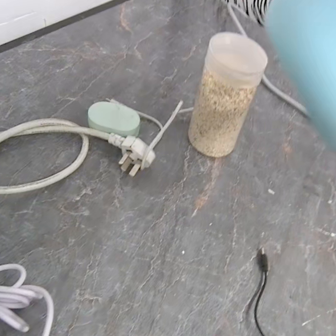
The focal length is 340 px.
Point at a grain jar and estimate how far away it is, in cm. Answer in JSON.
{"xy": [228, 98], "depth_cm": 37.2}
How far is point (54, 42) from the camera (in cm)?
48.5
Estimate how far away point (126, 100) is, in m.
0.456
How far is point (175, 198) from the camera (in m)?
0.388
